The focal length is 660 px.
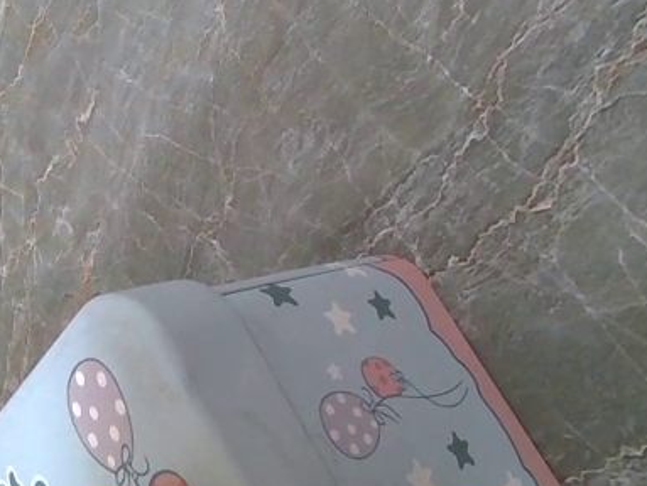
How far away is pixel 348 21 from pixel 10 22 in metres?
0.15

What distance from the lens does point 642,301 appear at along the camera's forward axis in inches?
4.73

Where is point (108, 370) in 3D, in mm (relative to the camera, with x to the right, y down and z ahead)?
(-30, 18, 91)

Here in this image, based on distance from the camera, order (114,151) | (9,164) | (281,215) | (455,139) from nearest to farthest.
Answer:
1. (455,139)
2. (281,215)
3. (114,151)
4. (9,164)

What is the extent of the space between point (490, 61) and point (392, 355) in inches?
2.42

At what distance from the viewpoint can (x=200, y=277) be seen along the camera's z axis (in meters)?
0.19

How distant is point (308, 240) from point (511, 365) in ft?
0.19

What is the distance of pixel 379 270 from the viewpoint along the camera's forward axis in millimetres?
135

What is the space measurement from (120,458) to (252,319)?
0.03 meters

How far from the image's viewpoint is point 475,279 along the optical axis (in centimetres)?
13.9

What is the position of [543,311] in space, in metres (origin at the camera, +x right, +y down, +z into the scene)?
(0.043, 0.014, 0.131)

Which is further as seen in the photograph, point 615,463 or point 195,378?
point 615,463

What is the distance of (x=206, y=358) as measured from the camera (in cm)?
8.8

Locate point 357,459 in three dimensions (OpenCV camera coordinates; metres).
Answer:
(0.005, 0.032, 0.094)

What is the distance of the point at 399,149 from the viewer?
5.79 inches

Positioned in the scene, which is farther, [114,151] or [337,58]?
[114,151]

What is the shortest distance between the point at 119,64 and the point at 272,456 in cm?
15.4

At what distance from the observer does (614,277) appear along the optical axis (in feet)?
0.40

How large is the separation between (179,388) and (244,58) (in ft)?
0.36

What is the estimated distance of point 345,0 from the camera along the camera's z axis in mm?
152

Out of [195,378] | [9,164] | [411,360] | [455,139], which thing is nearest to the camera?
[195,378]

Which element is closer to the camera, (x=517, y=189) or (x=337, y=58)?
(x=517, y=189)

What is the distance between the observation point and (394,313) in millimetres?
126
